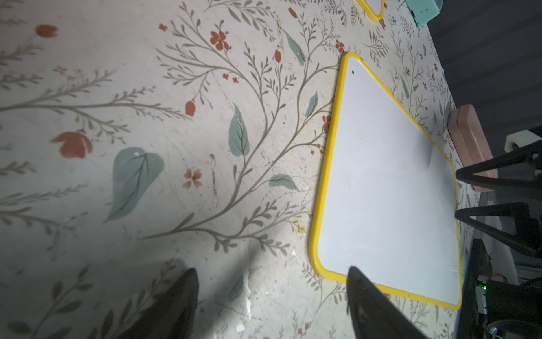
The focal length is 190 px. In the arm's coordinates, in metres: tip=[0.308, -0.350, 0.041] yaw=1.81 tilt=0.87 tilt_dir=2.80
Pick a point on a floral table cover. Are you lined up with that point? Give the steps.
Floral table cover: pixel (166, 105)
Where the gripper would land if it went straight down: (250, 266)
Offset right in the image ~ -0.053 m
Offset up in the image ~ 0.082 m
Image right, in the arm's axes = (cos(yaw), sin(yaw)) = (cos(1.81), sin(1.81)) = (-0.237, 0.972)
Image up, in the arm's axes = (-sin(yaw), cos(yaw)) = (-0.972, -0.237)
Move = offset right * image right + offset up * image up = -0.053 * (-0.237, 0.972) + 0.082 * (-0.972, -0.237) = (-0.067, -0.071) m
Target = tip + move = (0.308, -0.350) + (-0.067, -0.071) = (0.241, -0.421) m
Length of the move = sqrt((-0.067)**2 + (-0.071)**2) = 0.098 m
Lined up (within 0.02 m)? 0.098 >= 0.02, so no
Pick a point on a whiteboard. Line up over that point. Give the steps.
Whiteboard: pixel (384, 224)
Where the gripper would land if it went straight down: (250, 266)
Offset right in the image ~ 0.156 m
Offset up in the image ~ 0.019 m
Image right, in the arm's axes = (cos(yaw), sin(yaw)) = (cos(1.81), sin(1.81)) = (-0.237, 0.972)
Image up, in the arm's axes = (-sin(yaw), cos(yaw)) = (-0.972, -0.237)
Move = offset right * image right + offset up * image up = 0.156 * (-0.237, 0.972) + 0.019 * (-0.972, -0.237) = (-0.055, 0.147) m
Target = tip + move = (0.308, -0.350) + (-0.055, 0.147) = (0.253, -0.203) m
Length of the move = sqrt((-0.055)**2 + 0.147**2) = 0.157 m
Lined up to begin with (within 0.02 m)? 0.157 >= 0.02, so no
